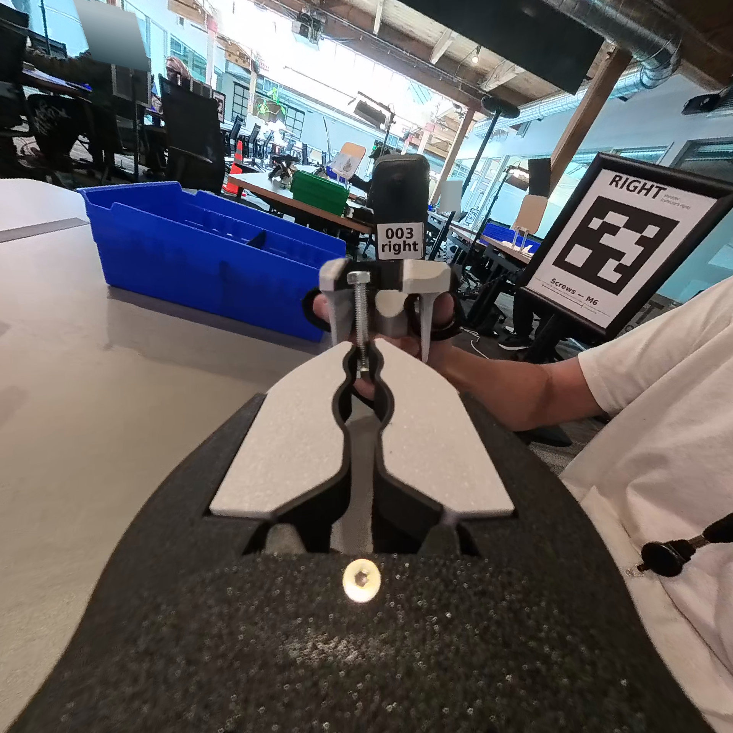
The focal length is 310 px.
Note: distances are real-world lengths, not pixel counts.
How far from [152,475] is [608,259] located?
839mm

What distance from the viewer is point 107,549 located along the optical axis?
0.168 metres

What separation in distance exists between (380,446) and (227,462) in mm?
37

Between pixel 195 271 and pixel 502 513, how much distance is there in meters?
0.400

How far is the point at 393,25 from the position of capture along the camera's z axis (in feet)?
15.900

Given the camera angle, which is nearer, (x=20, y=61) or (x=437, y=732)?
(x=437, y=732)

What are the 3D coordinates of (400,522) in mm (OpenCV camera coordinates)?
(8, 37, 73)

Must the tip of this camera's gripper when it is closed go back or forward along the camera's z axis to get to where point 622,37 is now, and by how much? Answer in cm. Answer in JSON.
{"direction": "forward", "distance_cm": 262.5}

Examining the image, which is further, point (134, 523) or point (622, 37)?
point (622, 37)

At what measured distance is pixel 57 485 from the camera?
0.604 ft

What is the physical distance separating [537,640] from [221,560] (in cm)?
5.1

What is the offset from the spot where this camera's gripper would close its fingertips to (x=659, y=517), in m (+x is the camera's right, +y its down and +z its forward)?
(0.339, 0.183, 0.212)

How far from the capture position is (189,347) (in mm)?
328

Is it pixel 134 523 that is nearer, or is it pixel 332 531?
pixel 134 523

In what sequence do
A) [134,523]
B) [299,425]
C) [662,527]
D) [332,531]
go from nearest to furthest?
[134,523]
[299,425]
[332,531]
[662,527]

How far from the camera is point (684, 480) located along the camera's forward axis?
13.21 inches

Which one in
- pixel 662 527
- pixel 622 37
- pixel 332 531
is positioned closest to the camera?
pixel 332 531

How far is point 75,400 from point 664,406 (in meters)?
0.590

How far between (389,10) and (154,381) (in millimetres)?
6654

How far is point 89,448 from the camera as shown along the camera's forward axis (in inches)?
8.19

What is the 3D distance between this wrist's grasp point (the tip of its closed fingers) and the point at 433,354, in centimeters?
15.1

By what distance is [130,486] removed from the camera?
0.197 meters

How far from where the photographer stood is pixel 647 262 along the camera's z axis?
23.73 inches

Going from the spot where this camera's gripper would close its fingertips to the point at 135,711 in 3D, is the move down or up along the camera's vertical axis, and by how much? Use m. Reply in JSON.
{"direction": "down", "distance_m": 0.051}

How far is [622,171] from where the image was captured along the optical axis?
23.86 inches

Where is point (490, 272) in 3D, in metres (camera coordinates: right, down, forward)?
(1.308, -0.995, 3.237)

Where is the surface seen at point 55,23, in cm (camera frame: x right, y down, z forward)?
(-366.9, -405.2, 362.9)
